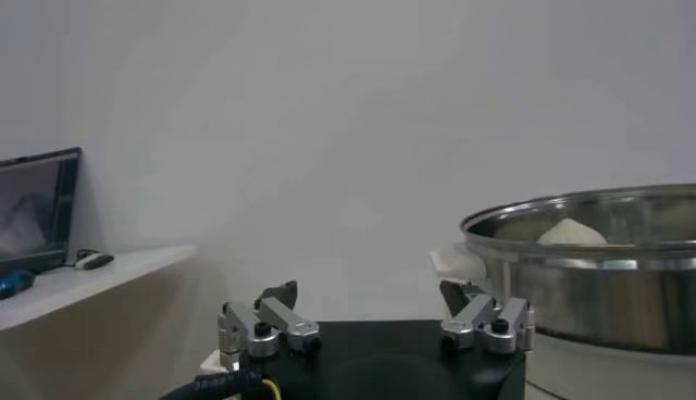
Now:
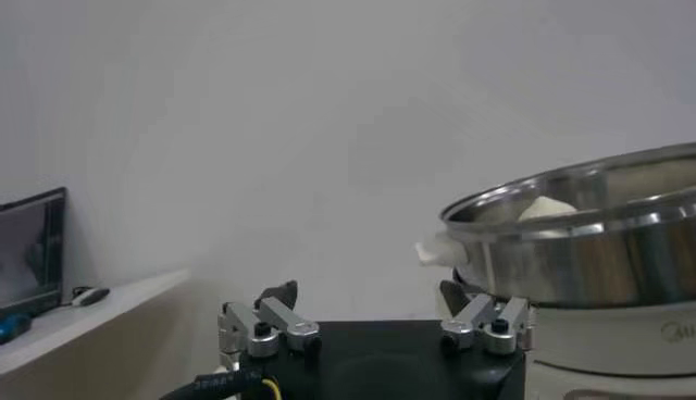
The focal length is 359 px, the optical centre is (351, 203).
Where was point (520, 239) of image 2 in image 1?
[544, 263]
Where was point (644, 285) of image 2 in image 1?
[677, 332]
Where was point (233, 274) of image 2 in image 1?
[237, 255]
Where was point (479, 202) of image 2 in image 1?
[501, 215]
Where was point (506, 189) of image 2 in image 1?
[531, 206]
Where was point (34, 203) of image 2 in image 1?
[47, 160]
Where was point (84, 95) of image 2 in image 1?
[108, 57]
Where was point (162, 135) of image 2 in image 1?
[182, 107]
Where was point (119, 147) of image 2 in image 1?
[137, 114]
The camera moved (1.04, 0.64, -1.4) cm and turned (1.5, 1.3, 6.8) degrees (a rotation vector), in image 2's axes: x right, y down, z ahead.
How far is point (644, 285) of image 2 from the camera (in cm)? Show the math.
Same point in image 1: (677, 332)
Lens distortion: small
Without the rotation = (677, 332) rotated by (-1.5, -1.3, -6.8) degrees = (678, 301)
Shift in x = 678 - 644 = 34 px
Pixels from centre = 678 - 351 = 327 px
Depth = (focal length * move right - pixels from centre * move ahead) / shift = (359 * 1.04 - 327 * (-1.4)) / 34 = (373.36 - (-457.8)) / 34 = 831.16 / 34 = 24.4 cm
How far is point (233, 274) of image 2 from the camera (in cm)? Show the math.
Same point in image 1: (237, 255)
Lens distortion: small
Without the rotation = (237, 255) rotated by (-1.5, -1.3, -6.8) degrees = (235, 279)
Shift in y = 279 - 274 = 5 px, too small to triangulate
Estimated depth ~ 71.6 cm
